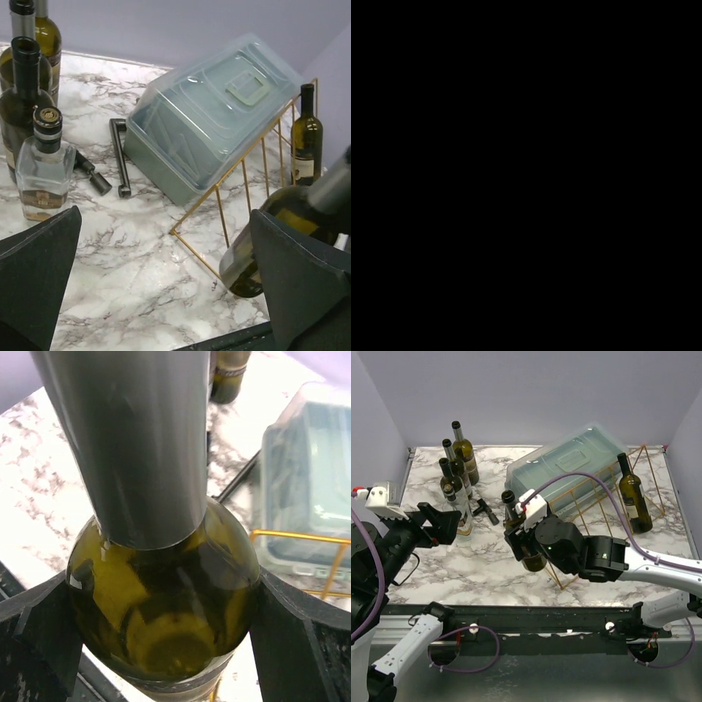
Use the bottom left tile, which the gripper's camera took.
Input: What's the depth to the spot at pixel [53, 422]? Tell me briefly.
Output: 55 centimeters, roughly.
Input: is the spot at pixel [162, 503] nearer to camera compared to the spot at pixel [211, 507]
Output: Yes
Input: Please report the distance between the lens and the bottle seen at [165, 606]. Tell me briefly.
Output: Close to 9 centimeters.
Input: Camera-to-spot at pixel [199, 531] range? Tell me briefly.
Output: Roughly 9 centimeters from the viewpoint.
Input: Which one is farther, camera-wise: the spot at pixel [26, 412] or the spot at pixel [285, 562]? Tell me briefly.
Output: the spot at pixel [26, 412]
